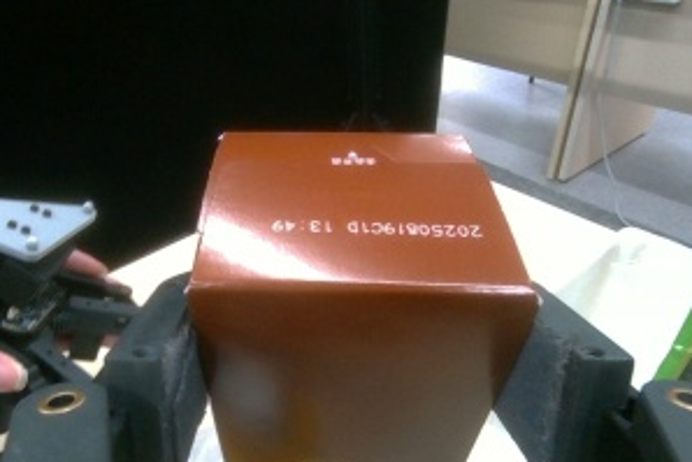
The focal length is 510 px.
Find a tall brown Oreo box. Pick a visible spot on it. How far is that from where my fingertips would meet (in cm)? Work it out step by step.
Where the fingertips would meet: at (339, 299), depth ≈ 11.2 cm
Tall brown Oreo box: at (363, 298), depth ≈ 7.5 cm
Forward = object depth - fingertip depth = 7.5 - 11.2 = -3.7 cm
Right of the fingertips ≈ 0.1 cm
Down from the fingertips ≈ -0.2 cm
Total distance = √(forward² + right² + down²) = √((-3.7)² + 0.1² + (-0.2)²) = 3.7 cm
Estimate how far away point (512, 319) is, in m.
0.077
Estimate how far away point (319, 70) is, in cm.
144.2
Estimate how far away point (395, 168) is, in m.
0.099
